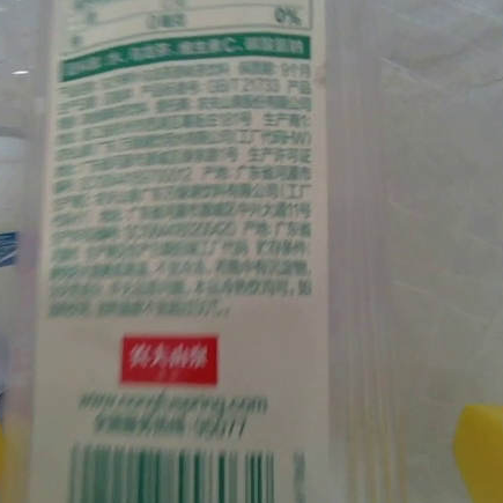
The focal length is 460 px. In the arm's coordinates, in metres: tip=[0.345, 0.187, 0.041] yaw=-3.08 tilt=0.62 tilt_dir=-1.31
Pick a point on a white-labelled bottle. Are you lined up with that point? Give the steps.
White-labelled bottle: at (190, 213)
Going straight down, the gripper lands at: (226, 430)
Error right in the image ≈ 0.001 m
Error up in the image ≈ 0.036 m
Image right, in the arm's axes = (cos(yaw), sin(yaw)) = (cos(-3.08), sin(-3.08)) = (-0.998, -0.062)
Image up, in the arm's axes = (-sin(yaw), cos(yaw)) = (0.062, -0.998)
Move = error right · image right + error up · image up = 0.001 · (-0.998, -0.062) + 0.036 · (0.062, -0.998) = (0.001, -0.036) m
Goal = tip + move = (0.345, 0.187) + (0.001, -0.036) = (0.346, 0.151) m
Distance to move = √(0.001² + (-0.036)²) = 0.036 m
Lined up (within 0.02 m)? 0.036 ≥ 0.02, so no
